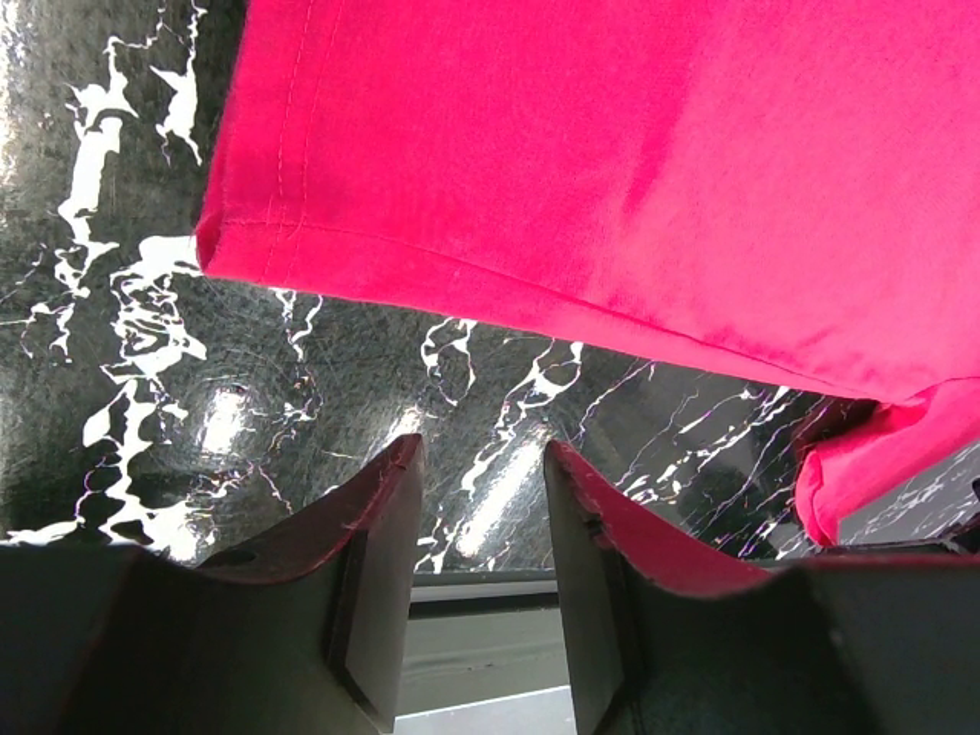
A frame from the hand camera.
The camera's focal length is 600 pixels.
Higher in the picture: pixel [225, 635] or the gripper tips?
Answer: the gripper tips
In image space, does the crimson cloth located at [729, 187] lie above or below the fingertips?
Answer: above
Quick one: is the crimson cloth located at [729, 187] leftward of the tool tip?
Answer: no
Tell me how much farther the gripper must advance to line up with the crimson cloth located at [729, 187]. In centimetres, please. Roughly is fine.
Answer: about 11 centimetres
